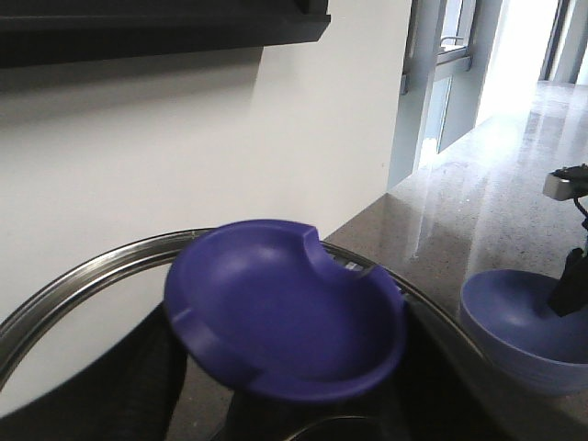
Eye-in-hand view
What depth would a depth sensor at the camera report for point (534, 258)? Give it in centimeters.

66.3

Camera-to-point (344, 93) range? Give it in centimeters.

60.8

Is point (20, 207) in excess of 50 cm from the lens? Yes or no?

no

